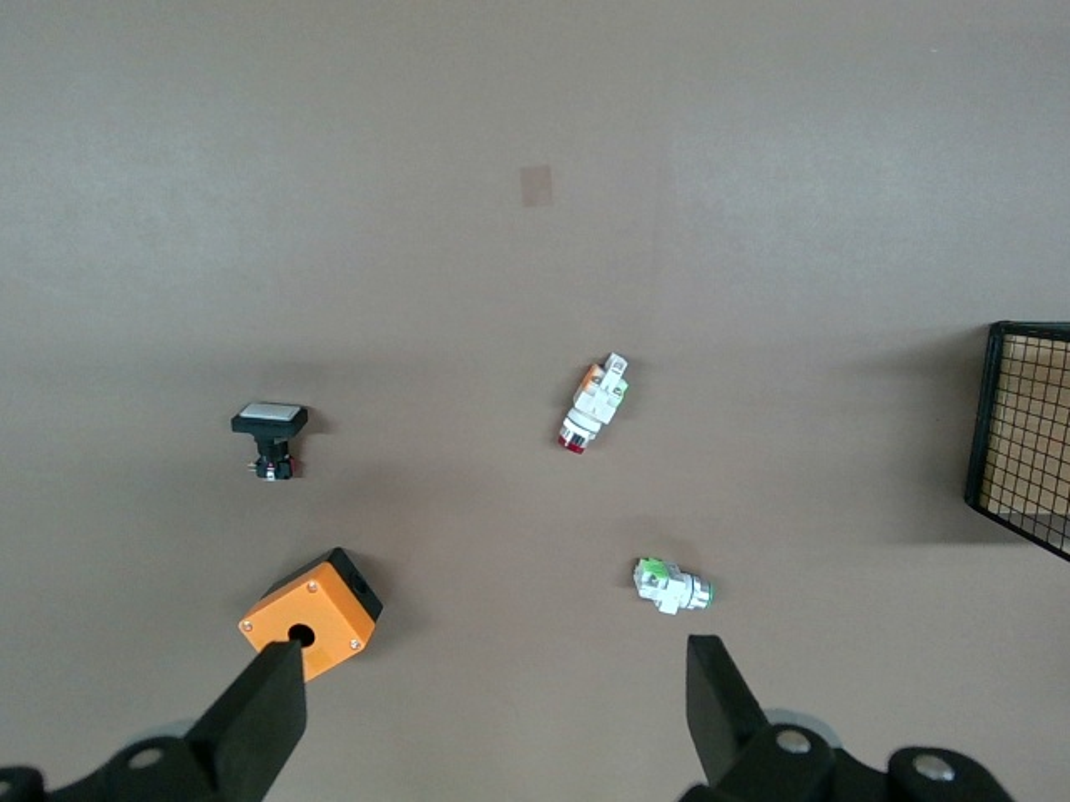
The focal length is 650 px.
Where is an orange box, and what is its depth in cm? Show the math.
Location: (325, 609)
Edges: (284, 579), (342, 661)
Size in pixels = sqrt((342 - 284)**2 + (661 - 579)**2) = 100 px
True size ~ 8.0 cm
Distance = focal length * true size / size in pixels = 650 * 8.0 / 100 = 52.0 cm
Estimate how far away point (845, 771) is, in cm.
10.2
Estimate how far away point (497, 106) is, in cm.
48.4
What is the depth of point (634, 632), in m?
0.577
